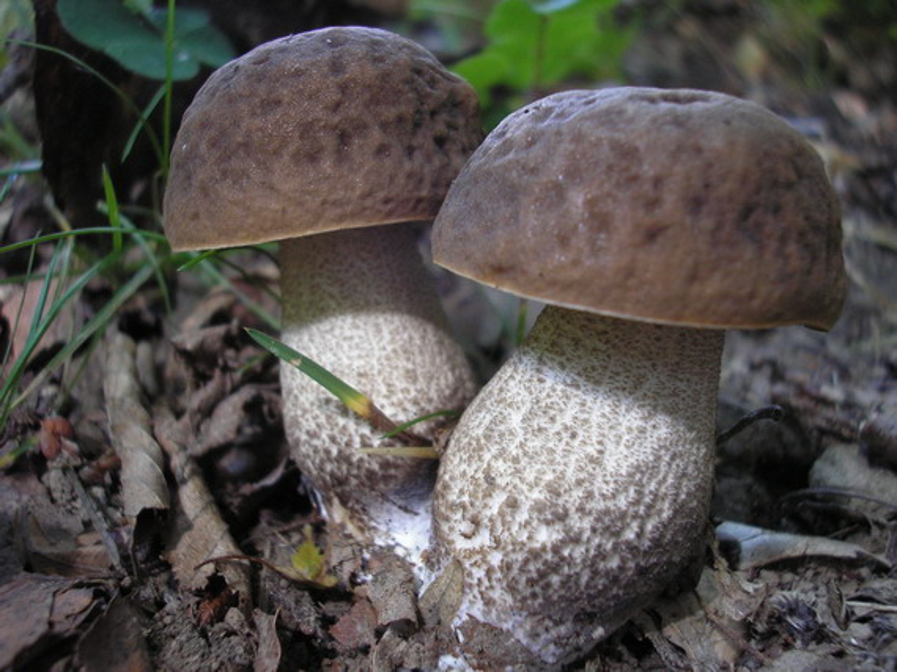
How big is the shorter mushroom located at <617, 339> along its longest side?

9.3 cm.

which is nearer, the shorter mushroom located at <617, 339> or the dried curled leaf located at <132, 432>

The shorter mushroom.

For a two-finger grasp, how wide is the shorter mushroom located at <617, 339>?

6.4 cm.

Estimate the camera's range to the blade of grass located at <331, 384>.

15.2 cm.

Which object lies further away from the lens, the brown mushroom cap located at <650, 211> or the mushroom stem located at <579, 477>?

The mushroom stem.

